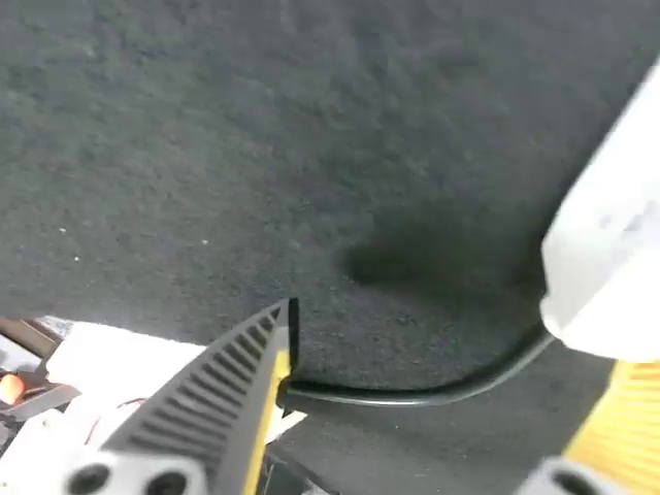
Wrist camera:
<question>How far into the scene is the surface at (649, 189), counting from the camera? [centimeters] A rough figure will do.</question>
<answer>The surface at (649, 189) sits about 7 centimeters away.</answer>
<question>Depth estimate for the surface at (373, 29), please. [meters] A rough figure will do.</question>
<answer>The camera is 0.08 meters from the surface at (373, 29).</answer>
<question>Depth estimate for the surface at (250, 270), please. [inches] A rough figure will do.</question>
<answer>I'd estimate 6 inches.</answer>
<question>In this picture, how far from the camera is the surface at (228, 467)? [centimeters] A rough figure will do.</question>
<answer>I'd estimate 8 centimeters.</answer>
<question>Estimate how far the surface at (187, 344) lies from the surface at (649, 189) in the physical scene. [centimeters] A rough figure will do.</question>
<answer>About 16 centimeters.</answer>
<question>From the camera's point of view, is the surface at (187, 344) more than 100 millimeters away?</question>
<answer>yes</answer>
